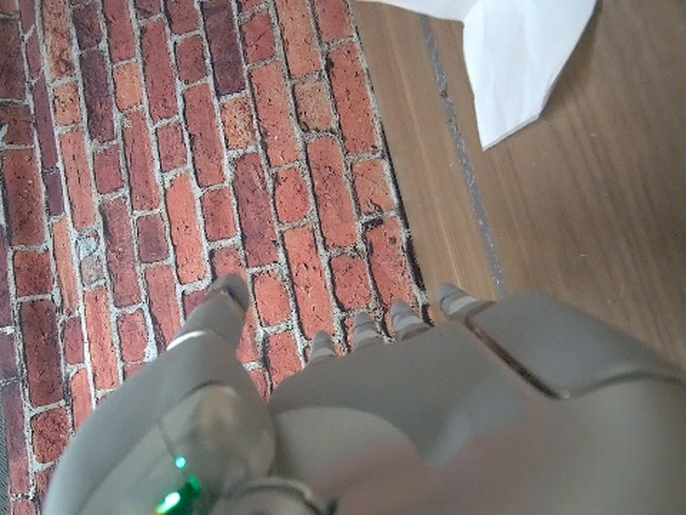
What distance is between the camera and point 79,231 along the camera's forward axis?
0.574 meters

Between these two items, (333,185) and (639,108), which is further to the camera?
(333,185)

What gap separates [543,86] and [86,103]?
774 mm

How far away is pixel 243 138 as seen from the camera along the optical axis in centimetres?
56.3

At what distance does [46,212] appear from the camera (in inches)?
23.75

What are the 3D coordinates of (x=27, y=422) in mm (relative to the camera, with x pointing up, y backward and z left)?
(-282, -535, 586)

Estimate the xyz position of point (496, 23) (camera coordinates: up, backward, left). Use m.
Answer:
(0.120, -0.189, -0.085)

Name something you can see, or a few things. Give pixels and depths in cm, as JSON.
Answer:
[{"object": "white label", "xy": [516, 65], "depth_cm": 17.7}]

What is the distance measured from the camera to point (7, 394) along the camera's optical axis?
21.25 inches

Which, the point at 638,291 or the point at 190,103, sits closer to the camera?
the point at 638,291

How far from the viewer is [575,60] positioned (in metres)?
0.146

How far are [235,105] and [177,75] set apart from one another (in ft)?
0.432

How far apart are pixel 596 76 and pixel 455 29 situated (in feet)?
0.440

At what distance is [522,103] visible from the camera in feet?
0.574

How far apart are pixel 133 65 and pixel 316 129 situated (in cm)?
38.7

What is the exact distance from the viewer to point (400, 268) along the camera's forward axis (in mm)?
535

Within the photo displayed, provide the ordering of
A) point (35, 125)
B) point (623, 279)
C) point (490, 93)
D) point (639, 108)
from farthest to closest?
1. point (35, 125)
2. point (490, 93)
3. point (623, 279)
4. point (639, 108)

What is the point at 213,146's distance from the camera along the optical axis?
56.6cm
